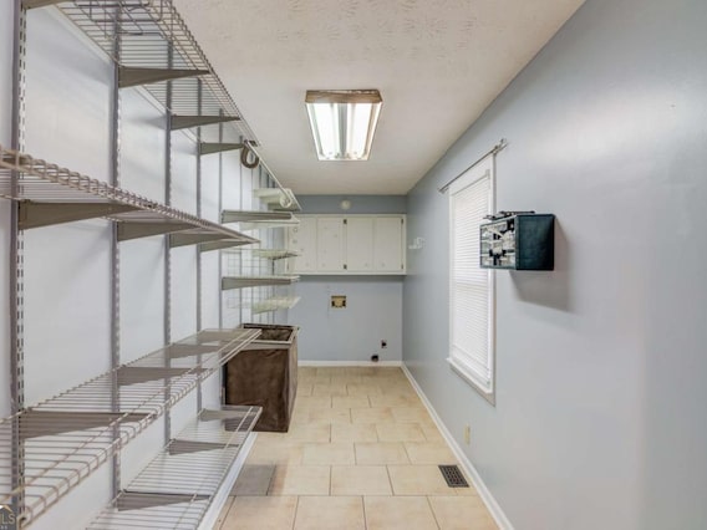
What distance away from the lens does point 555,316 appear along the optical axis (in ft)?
5.77

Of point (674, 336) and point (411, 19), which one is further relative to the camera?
point (411, 19)

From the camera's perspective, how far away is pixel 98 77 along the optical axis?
50.5 inches

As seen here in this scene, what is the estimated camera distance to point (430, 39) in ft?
5.80

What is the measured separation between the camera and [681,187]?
3.70 ft

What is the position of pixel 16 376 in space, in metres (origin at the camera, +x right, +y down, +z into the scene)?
(-0.82, 0.27, 0.93)

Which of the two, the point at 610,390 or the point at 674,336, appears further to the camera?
the point at 610,390

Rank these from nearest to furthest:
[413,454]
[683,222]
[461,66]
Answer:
[683,222] < [461,66] < [413,454]

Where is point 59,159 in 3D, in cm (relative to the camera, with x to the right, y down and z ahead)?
(-84, -30, 109)

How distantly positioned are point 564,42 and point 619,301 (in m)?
1.11

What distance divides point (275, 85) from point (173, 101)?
590 millimetres

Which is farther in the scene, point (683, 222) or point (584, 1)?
point (584, 1)

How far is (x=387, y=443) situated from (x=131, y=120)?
293cm

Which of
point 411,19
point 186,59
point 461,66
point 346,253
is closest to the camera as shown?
point 186,59

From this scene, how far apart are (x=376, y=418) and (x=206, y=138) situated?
113 inches

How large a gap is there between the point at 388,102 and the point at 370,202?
329 cm

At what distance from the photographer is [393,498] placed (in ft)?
8.24

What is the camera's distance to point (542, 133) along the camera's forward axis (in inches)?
74.9

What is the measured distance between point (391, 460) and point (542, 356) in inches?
64.0

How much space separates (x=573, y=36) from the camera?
1.65 meters

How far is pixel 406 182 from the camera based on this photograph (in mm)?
4878

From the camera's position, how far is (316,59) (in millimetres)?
1908

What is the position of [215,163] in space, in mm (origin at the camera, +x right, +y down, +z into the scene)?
(-890, -655, 2531)
